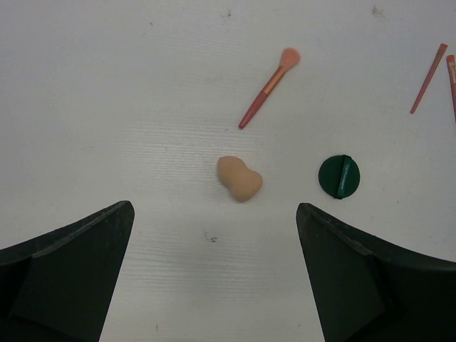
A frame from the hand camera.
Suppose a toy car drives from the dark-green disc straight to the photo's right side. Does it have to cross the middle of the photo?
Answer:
no
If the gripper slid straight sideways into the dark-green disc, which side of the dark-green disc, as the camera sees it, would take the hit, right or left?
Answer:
left
